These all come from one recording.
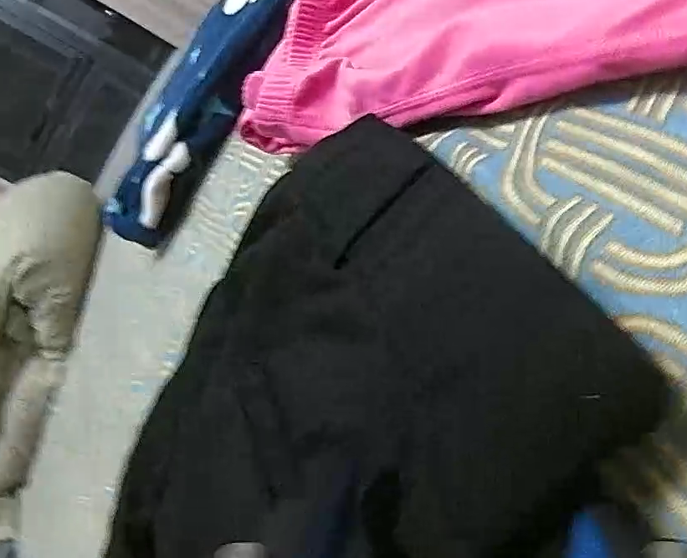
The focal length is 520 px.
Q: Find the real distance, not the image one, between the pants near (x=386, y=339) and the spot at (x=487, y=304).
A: Straight line: 3 centimetres.
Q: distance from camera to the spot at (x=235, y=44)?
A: 41 centimetres, roughly.
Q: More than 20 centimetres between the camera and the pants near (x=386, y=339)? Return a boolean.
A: false
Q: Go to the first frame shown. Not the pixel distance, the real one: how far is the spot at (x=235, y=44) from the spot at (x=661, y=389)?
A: Close to 43 centimetres.
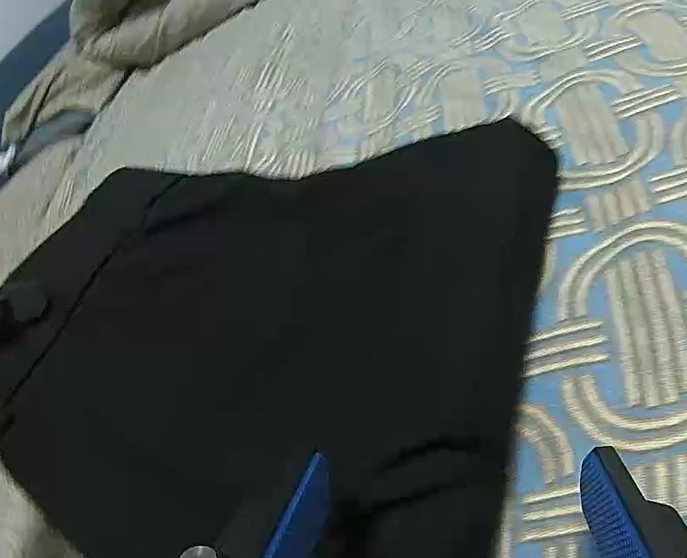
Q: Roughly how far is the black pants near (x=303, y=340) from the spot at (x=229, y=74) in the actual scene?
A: I get 45 centimetres.
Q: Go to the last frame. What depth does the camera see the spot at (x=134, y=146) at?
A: The depth is 61 centimetres.
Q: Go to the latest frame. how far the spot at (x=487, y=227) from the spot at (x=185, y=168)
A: My estimate is 35 centimetres.
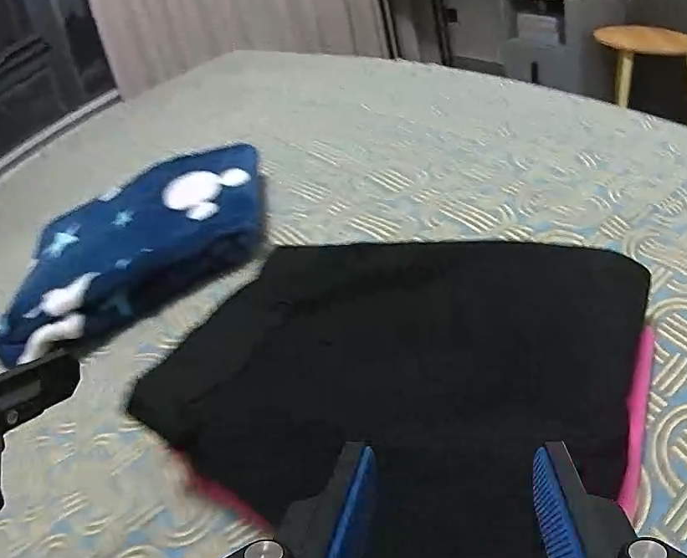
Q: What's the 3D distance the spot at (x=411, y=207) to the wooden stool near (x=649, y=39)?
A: Approximately 158 centimetres.
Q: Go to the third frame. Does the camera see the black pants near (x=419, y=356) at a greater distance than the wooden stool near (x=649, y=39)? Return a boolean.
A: false
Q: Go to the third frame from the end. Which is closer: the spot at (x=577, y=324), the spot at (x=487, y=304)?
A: The spot at (x=577, y=324), I think.
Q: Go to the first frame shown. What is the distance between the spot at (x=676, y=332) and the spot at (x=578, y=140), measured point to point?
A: It comes to 7 centimetres.
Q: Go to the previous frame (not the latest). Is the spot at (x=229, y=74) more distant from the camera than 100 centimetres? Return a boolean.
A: false
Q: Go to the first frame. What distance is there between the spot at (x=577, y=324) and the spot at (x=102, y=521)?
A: Looks like 46 centimetres.
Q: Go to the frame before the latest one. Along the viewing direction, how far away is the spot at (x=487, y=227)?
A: Depth: 19 centimetres.
